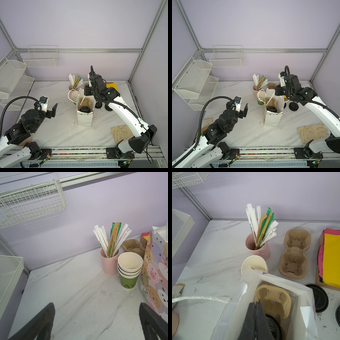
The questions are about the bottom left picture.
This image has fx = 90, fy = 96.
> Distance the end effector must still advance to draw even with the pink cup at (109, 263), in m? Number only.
0.32
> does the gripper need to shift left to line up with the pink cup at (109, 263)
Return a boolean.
False
